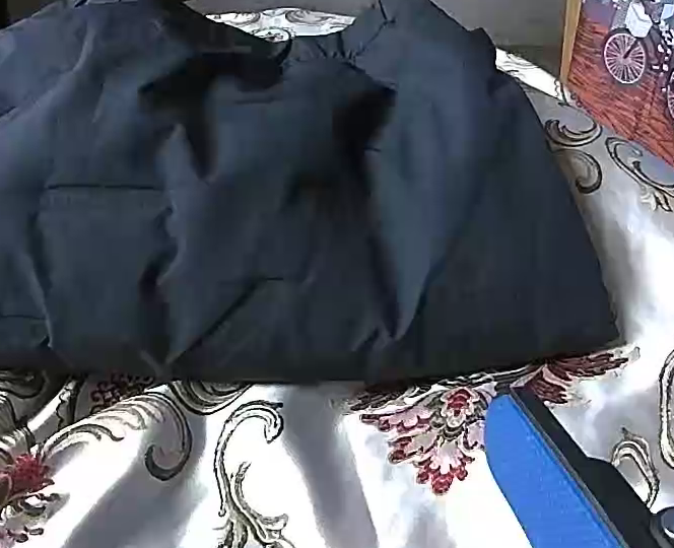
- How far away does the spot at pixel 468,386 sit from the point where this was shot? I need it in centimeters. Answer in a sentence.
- In this image, the depth of the spot at pixel 468,386 is roughly 28.7cm.
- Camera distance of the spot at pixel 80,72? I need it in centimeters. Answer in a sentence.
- The spot at pixel 80,72 is at a depth of 29.3cm.
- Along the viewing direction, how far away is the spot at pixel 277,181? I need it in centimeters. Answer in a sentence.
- Seen from the camera, the spot at pixel 277,181 lies at a depth of 27.8cm.
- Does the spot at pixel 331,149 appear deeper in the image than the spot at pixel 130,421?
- Yes.
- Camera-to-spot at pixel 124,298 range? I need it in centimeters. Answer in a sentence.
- Looking through the camera, the spot at pixel 124,298 is about 25.5cm away.
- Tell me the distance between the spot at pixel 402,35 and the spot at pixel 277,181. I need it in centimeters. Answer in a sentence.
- Going straight from the spot at pixel 402,35 to the spot at pixel 277,181 covers 17.0cm.
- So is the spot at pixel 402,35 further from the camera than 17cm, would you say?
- Yes.
